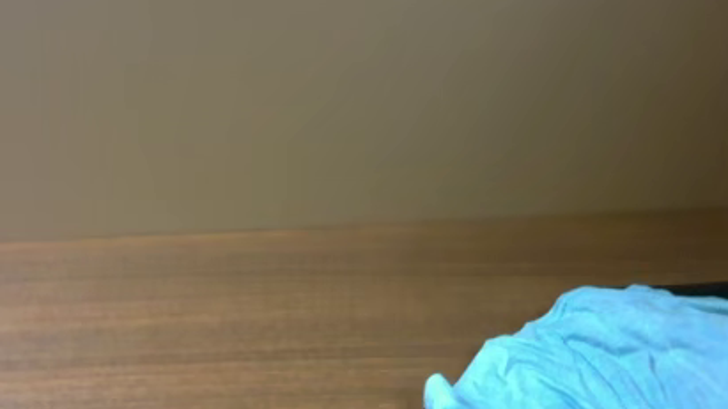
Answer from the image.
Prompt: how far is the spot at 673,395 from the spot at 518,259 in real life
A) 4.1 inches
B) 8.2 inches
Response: B

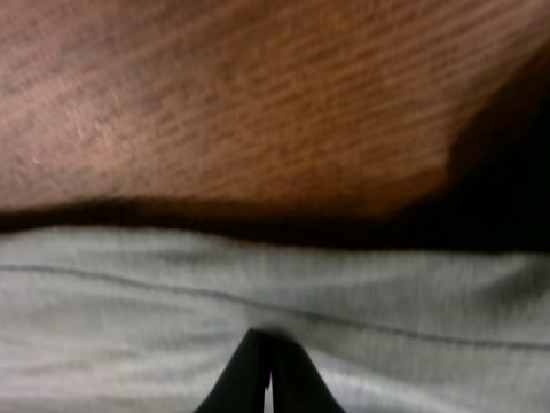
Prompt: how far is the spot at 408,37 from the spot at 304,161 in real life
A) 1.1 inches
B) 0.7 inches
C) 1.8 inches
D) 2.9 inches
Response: A

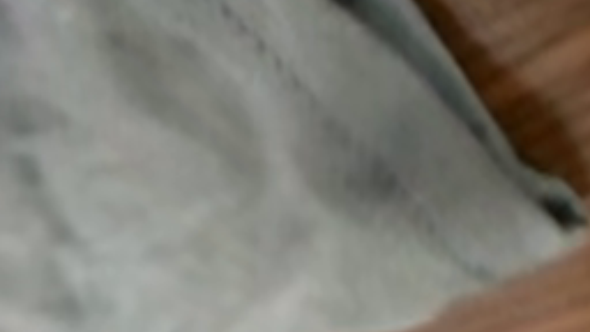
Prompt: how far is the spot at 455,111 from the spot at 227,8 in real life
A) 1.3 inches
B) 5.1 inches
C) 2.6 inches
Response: A

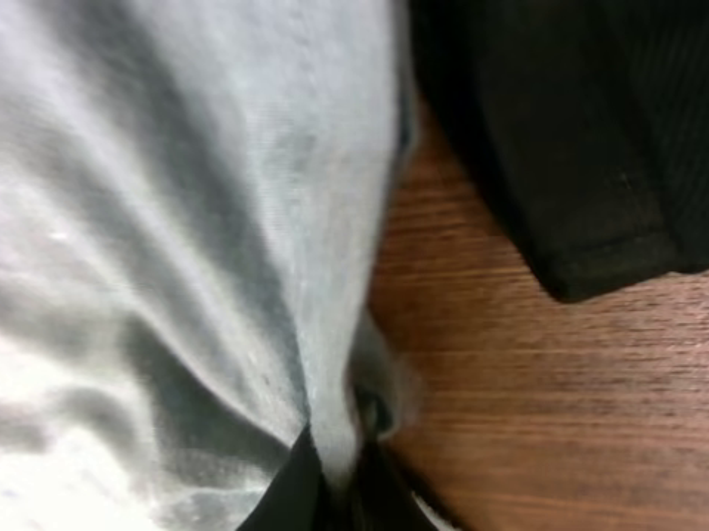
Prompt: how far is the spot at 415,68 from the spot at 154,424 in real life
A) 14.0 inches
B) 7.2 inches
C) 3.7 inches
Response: C

